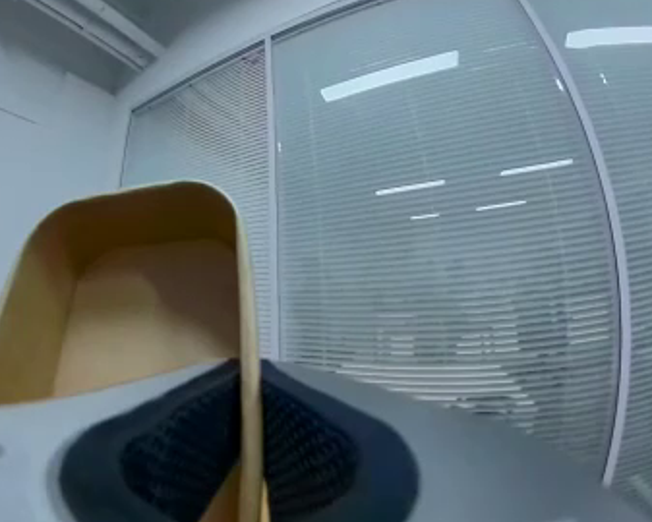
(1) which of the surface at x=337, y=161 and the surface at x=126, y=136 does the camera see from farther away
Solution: The surface at x=126, y=136
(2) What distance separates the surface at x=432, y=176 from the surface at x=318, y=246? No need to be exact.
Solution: 45 cm
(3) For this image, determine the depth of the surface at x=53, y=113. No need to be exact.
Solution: 118 cm
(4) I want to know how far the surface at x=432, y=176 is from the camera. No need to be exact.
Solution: 93 cm
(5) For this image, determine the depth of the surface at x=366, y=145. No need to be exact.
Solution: 101 cm
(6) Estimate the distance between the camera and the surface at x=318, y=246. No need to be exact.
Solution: 104 cm
